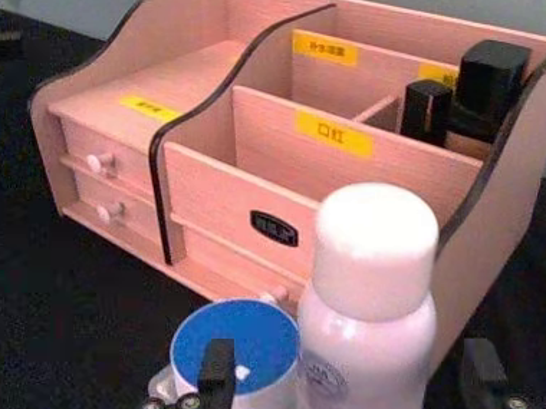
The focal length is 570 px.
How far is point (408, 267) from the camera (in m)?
0.15
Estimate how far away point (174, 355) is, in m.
0.23
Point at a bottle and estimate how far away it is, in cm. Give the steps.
Pixel: (365, 310)
Opposite edges: (299, 327), (434, 330)
Size in the image = √((434 − 299)² + (330 − 327)²) = 135 px
Actual size ≈ 4.0 cm
Distance = focal length × actual size / size in the image = 570 × 4.0 / 135 = 16.9 cm
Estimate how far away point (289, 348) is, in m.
0.23
